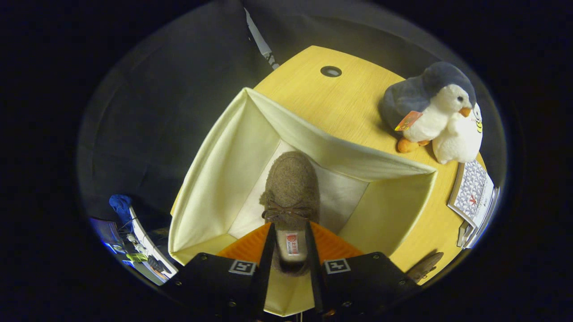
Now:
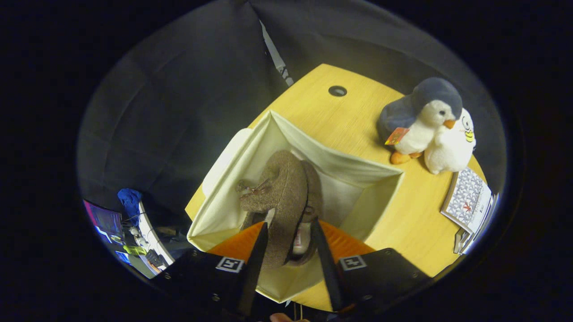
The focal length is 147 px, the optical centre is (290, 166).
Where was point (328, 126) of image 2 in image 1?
[323, 110]
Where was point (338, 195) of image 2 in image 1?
[338, 191]
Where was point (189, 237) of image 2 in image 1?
[170, 251]
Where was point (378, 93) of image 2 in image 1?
[376, 74]
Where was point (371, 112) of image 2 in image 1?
[371, 94]
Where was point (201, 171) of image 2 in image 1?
[184, 168]
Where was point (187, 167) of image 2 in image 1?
[173, 165]
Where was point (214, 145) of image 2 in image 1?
[198, 139]
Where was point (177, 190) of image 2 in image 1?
[166, 190]
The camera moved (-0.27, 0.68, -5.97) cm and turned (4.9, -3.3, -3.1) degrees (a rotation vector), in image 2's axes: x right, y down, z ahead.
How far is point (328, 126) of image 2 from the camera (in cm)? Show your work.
In image 1: (323, 110)
Lens distortion: too large to triangulate
Depth ≈ 35.8 cm
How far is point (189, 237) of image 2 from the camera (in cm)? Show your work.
In image 1: (170, 251)
Lens distortion: too large to triangulate
Depth ≈ 17.2 cm
